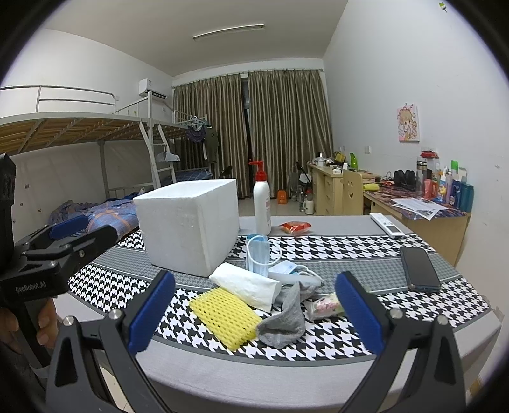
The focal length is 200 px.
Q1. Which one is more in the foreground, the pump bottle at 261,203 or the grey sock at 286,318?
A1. The grey sock.

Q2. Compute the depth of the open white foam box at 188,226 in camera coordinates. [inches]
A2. It's about 13.1 in away.

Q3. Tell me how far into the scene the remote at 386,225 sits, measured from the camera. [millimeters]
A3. 496 mm from the camera.

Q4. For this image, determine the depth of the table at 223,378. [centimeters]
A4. The depth is 16.3 cm.

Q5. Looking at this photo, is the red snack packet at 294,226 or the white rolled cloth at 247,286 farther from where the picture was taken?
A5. The red snack packet is deeper.

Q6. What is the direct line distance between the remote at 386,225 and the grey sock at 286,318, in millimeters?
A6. Estimated: 475 mm.

